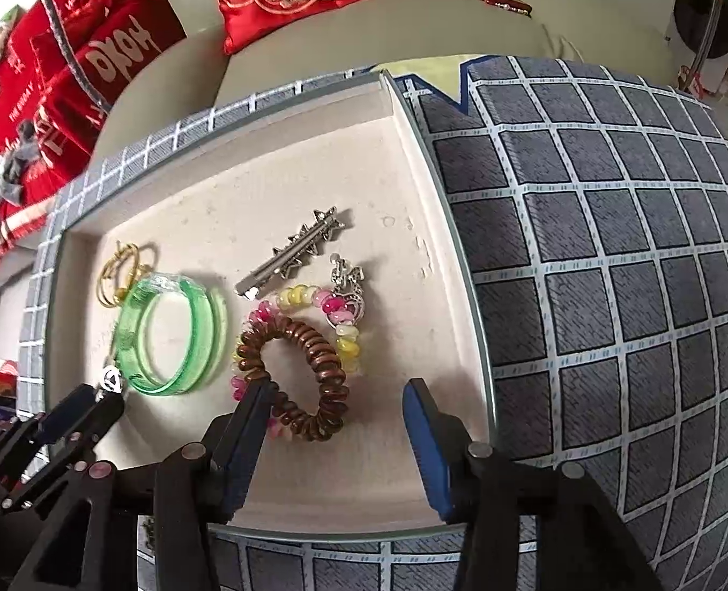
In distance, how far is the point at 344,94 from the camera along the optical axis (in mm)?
158

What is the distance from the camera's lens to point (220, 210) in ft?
0.61

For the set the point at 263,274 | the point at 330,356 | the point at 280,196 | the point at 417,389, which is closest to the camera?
the point at 417,389

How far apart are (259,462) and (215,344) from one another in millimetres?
65

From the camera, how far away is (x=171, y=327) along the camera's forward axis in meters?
0.17

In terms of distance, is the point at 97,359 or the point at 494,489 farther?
the point at 97,359

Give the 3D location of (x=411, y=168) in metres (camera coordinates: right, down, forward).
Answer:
(0.026, -0.066, 0.163)

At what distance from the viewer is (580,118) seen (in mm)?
151

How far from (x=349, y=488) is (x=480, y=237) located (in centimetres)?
13.0

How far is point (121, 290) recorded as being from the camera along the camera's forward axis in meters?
0.18

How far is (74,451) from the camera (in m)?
0.10

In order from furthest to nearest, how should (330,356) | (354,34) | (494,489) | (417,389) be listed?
(354,34) → (330,356) → (417,389) → (494,489)

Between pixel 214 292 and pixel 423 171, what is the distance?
0.13 metres

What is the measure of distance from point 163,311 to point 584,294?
23.1cm

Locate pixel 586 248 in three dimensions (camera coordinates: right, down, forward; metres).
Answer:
(0.111, -0.023, 0.135)

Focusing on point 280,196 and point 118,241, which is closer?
point 280,196

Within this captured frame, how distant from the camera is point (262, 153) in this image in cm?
18.8

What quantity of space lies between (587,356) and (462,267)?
7.6cm

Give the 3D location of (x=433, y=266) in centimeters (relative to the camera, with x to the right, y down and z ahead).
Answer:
(3.2, -1.3, 14.8)

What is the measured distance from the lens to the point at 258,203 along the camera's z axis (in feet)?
0.59

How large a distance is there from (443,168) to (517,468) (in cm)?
14.4

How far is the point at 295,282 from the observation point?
0.16 m

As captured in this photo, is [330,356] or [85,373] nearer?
[330,356]
